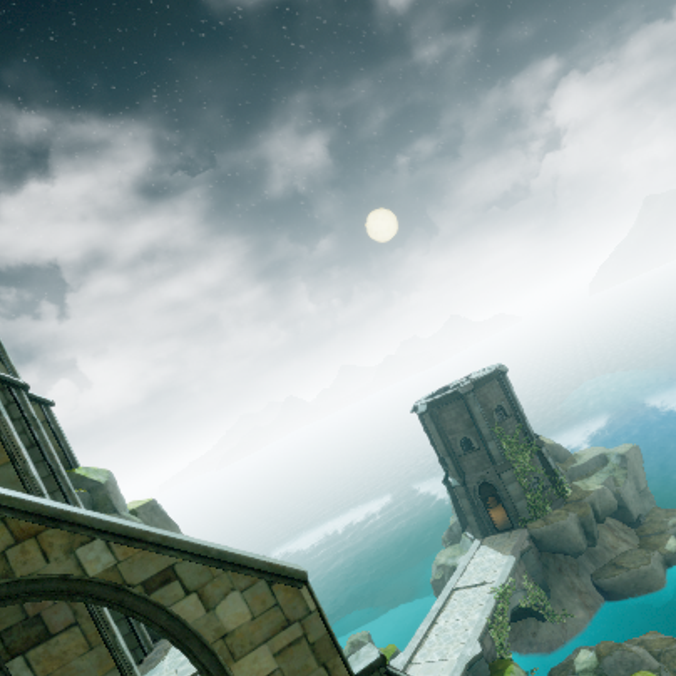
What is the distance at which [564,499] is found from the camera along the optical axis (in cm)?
3321

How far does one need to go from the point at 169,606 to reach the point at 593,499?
1182 inches

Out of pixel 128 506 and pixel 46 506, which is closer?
pixel 46 506

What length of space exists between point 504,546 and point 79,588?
27.4 m

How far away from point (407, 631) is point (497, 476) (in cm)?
1802

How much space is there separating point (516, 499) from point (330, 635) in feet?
82.9

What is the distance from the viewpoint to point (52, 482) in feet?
55.8

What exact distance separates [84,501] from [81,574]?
1170cm

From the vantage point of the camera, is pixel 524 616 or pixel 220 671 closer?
pixel 220 671

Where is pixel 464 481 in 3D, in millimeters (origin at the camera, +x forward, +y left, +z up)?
(34108, -8527, -9711)

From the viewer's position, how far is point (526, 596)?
89.2 feet

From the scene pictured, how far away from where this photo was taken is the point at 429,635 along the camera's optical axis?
993 inches

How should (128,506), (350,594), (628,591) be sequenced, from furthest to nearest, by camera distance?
(350,594) → (628,591) → (128,506)

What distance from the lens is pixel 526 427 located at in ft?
112

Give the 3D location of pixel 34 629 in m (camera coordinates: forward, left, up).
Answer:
(12.43, 6.79, -6.71)

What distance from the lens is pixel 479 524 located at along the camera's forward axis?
3363cm

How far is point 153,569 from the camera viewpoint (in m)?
9.62

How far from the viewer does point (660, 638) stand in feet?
75.1

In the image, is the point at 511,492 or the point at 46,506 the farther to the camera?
the point at 511,492

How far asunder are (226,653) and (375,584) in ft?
185

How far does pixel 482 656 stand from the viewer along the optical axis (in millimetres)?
21444

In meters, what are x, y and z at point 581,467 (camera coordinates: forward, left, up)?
(36.75, -18.01, -9.70)

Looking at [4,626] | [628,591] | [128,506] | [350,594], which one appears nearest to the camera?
[4,626]
